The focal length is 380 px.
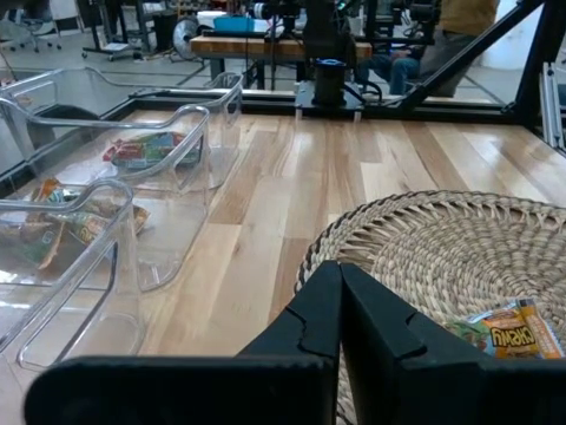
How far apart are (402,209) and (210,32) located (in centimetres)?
153.8

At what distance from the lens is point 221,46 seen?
152.2 cm

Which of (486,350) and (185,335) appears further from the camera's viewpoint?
(185,335)

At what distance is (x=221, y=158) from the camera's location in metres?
0.491

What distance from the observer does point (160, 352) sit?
10.23 inches

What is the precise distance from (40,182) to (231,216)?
26.5 cm

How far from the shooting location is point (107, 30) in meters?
4.274

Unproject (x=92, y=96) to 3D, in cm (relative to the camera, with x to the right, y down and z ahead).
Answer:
(-30.8, -18.9, 64.1)

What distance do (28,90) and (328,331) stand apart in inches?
22.37

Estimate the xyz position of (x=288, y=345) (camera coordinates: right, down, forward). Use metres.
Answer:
(0.001, 0.021, 0.060)

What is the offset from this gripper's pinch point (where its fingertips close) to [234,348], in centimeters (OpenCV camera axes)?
(-5.1, 7.3, 15.3)

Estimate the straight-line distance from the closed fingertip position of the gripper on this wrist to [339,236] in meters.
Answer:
0.255

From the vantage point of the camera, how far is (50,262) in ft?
1.098

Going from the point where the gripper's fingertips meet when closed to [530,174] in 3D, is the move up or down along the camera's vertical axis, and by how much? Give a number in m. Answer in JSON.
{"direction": "up", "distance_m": 0.073}

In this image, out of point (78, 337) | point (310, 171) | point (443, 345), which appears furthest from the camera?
point (310, 171)

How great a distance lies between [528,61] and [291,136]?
0.451 m

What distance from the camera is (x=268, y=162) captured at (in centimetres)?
53.5

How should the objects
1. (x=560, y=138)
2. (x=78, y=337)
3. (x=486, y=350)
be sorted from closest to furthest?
1. (x=486, y=350)
2. (x=78, y=337)
3. (x=560, y=138)

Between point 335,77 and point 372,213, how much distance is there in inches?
14.81

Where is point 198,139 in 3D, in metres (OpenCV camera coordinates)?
(-0.076, -0.065, 0.352)

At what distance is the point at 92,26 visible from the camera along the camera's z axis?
4.240m

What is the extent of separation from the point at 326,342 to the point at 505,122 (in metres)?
0.782

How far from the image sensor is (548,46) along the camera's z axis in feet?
2.082

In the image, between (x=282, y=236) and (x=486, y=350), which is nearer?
(x=486, y=350)

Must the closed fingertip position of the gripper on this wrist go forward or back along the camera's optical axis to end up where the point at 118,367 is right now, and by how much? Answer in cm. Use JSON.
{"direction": "back", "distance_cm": 7.3}

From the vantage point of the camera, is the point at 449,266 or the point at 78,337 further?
the point at 449,266

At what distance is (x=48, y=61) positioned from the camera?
395.5 cm
